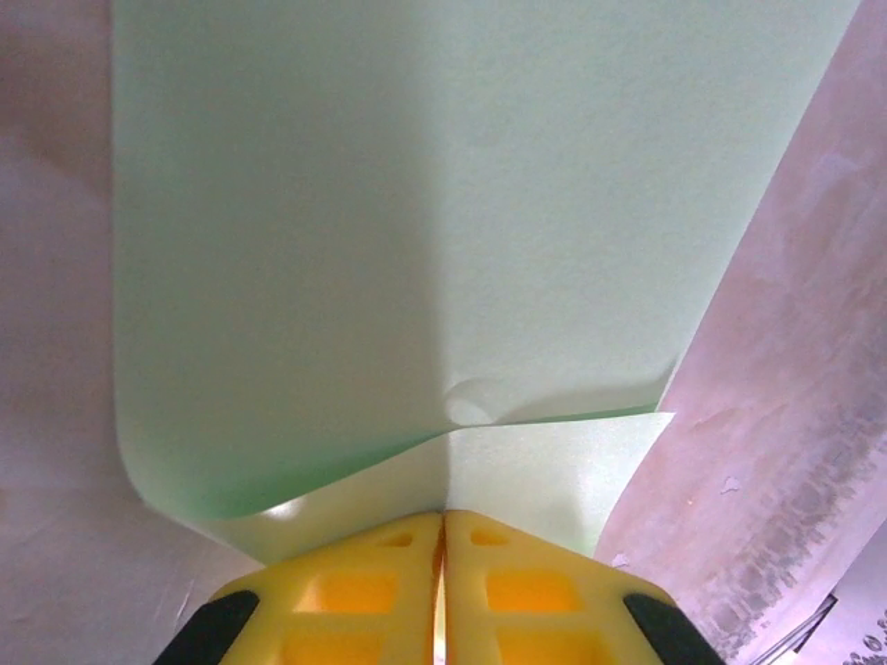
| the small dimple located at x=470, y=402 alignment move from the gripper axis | right by 5 mm; up by 27 mm |
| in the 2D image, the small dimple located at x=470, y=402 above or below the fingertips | above |
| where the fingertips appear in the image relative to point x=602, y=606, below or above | above |
